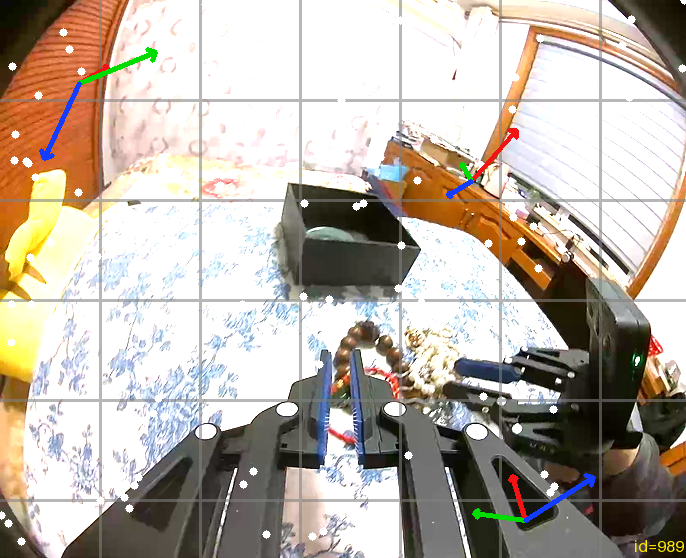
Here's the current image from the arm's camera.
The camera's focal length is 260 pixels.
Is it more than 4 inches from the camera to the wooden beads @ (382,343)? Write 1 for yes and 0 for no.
1
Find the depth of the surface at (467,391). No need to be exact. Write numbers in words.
seven inches
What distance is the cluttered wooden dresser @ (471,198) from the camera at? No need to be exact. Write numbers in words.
fifty-six inches
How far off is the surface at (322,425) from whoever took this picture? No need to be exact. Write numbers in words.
three inches
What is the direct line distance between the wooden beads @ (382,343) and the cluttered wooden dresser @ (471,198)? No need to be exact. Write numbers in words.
sixty-one inches
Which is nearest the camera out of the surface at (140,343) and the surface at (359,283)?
the surface at (140,343)
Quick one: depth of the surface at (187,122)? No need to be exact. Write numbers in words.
fifty-five inches
